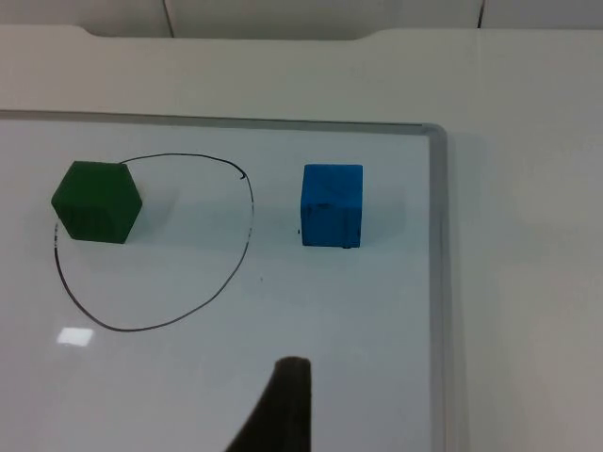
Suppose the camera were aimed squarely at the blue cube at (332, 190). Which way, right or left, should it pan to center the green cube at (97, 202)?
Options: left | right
left
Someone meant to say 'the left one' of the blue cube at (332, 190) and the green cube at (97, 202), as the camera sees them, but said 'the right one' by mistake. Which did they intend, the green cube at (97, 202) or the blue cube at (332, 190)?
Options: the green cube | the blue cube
the green cube
